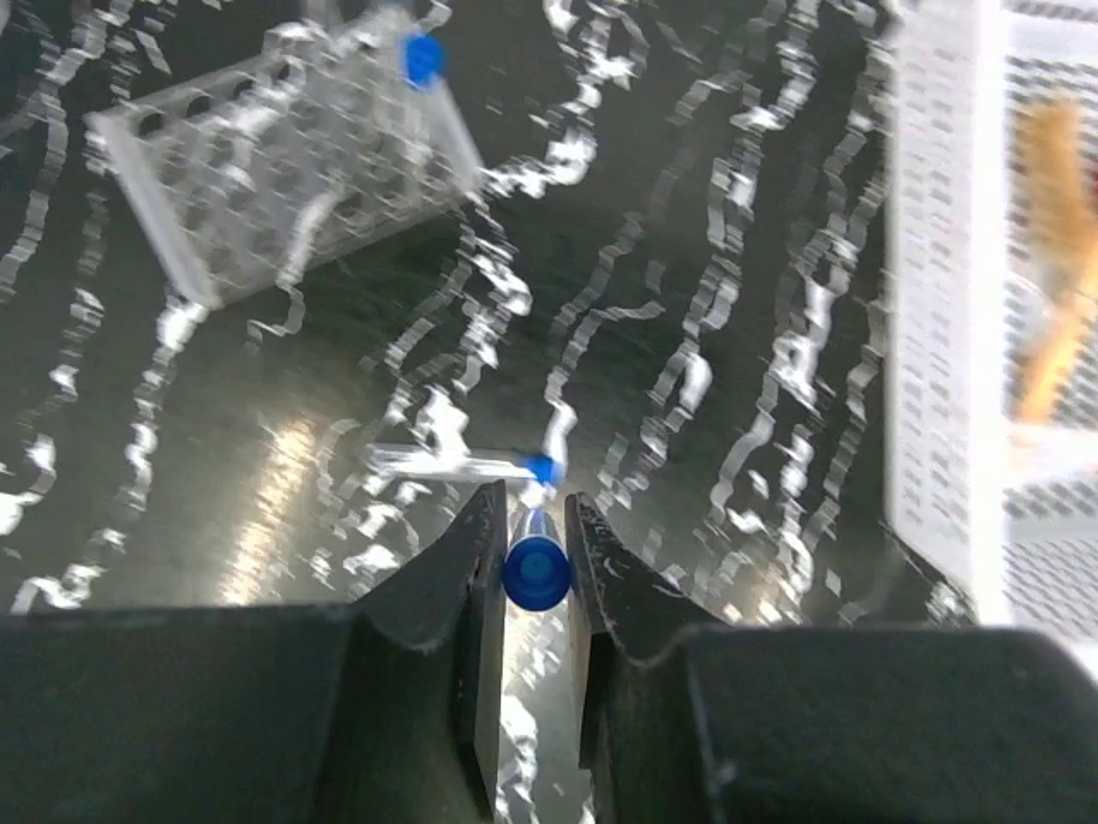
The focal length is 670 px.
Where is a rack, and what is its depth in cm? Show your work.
Pixel: (292, 163)
Opposite edges: (260, 53), (355, 248)
Size in the image = √((355 − 260)² + (248 − 53)²) = 217 px
Real size ≈ 9.5 cm
Distance from the camera = focal length × real size ÷ size in the image = 670 × 9.5 ÷ 217 = 29.3 cm
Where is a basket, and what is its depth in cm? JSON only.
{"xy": [987, 309], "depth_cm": 28.2}
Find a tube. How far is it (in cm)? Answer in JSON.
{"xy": [537, 572], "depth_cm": 12.4}
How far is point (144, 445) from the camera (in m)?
0.291
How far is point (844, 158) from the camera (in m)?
0.353
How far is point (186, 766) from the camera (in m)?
0.030
